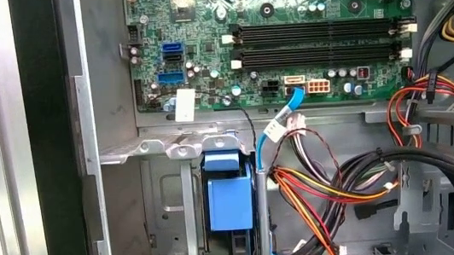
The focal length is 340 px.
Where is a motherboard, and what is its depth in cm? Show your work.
Pixel: (242, 25)
Edges: (128, 29), (413, 21)
Span in the image = sqrt((413 - 128)**2 + (29 - 21)**2) = 285 px
Actual span ~ 23.7 cm
Distance = focal length * actual span / span in the image = 340 * 23.7 / 285 = 28.3 cm
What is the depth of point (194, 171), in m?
0.172
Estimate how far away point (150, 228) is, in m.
0.329
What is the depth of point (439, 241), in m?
0.274
